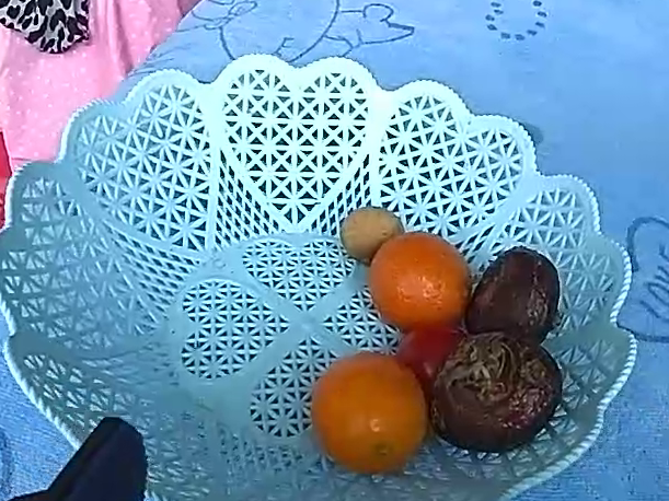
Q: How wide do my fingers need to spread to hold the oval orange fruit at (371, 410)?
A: 3.5 centimetres
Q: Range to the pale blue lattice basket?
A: 25.3 centimetres
